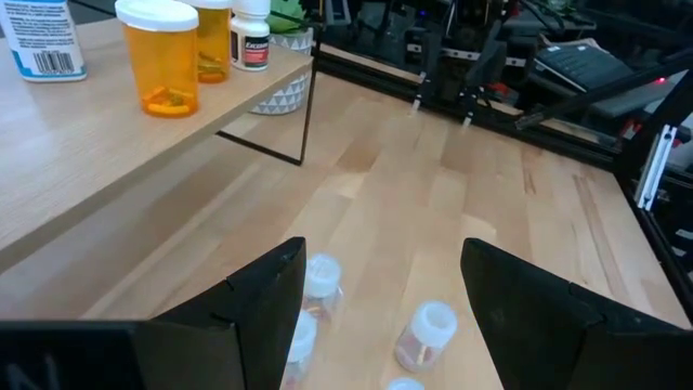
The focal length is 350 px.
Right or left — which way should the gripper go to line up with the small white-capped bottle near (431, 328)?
Right
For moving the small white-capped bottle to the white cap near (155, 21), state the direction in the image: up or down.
Up
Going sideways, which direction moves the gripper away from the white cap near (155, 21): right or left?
Right
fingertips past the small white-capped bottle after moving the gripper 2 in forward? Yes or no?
No
